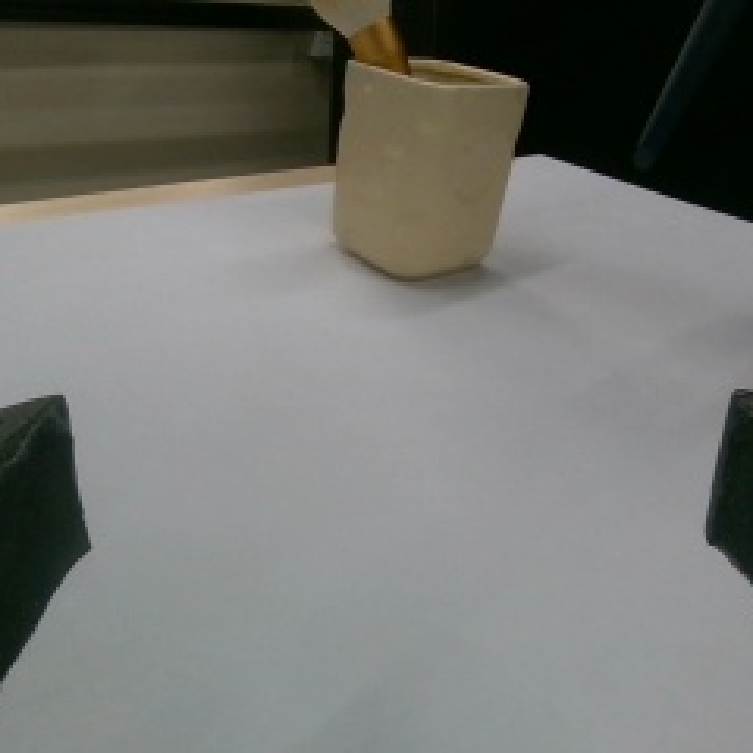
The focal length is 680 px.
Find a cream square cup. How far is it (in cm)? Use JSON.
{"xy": [431, 127], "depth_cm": 34.4}
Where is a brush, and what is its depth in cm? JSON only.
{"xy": [378, 45], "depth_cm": 36.2}
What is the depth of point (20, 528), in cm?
7.7
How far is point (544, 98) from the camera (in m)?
1.119
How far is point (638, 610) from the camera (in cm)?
20.5
